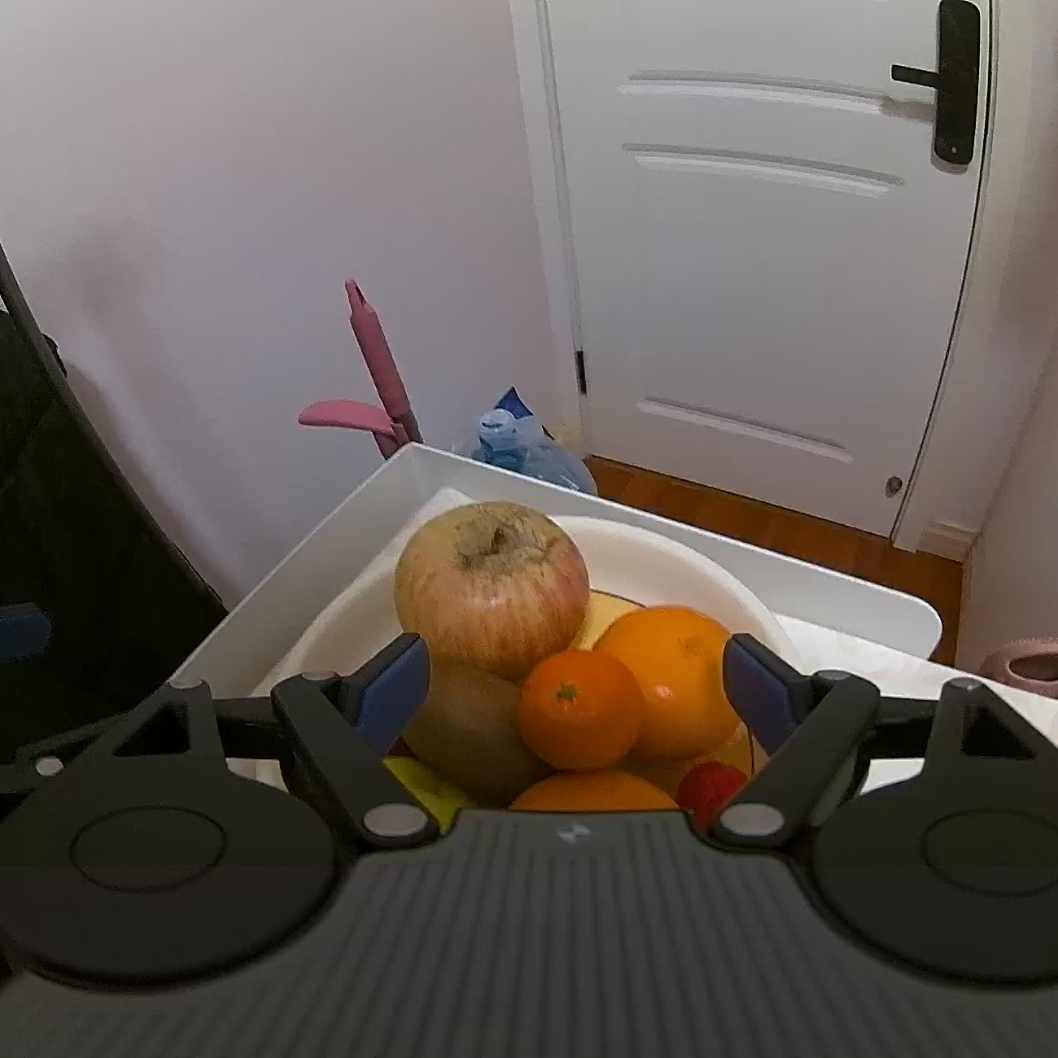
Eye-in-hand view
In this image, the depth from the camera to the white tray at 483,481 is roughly 30 cm.
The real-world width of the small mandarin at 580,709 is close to 4 cm.
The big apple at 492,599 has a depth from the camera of 20 cm.
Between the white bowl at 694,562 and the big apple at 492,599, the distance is 9 cm.
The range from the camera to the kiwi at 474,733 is 17 cm.
